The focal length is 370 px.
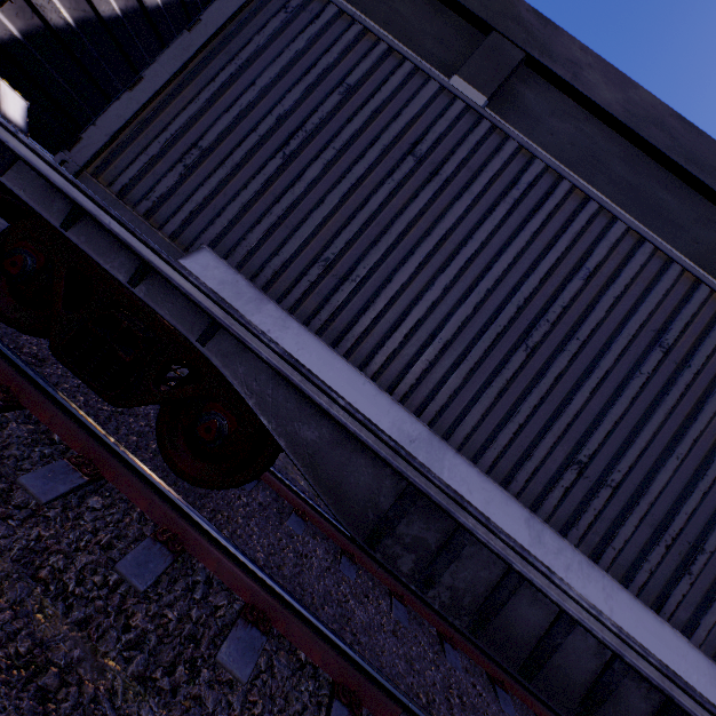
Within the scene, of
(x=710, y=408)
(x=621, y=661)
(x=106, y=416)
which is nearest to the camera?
(x=621, y=661)

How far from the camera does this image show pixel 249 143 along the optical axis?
3.02 metres

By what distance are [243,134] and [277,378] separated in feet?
6.82

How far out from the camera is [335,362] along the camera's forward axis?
2765mm

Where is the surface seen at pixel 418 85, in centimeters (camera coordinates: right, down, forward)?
(52, -235, 313)

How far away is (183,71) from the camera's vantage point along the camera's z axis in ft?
10.1

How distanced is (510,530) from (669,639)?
138 cm

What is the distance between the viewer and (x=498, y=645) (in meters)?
2.58

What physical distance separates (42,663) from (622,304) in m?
4.12

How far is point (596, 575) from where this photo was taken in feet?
8.65

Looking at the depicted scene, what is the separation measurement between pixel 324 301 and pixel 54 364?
8.97ft

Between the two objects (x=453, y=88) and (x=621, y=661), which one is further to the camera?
(x=453, y=88)

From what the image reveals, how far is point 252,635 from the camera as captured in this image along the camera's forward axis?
2287 mm

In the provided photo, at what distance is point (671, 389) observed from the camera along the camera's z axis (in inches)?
113

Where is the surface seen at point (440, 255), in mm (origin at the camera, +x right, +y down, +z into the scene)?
(678, -836, 2977)

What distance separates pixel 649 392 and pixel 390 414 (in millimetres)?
2078

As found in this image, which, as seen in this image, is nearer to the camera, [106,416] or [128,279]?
[128,279]

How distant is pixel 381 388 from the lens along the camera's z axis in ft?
9.15

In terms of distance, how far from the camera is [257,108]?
10.1 feet

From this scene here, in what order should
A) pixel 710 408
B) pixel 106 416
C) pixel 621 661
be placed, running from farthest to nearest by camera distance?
pixel 106 416, pixel 710 408, pixel 621 661

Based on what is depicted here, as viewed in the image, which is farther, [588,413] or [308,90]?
[308,90]

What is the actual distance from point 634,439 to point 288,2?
4620 mm

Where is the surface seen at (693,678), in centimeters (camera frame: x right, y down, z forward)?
(229, 219, 249)
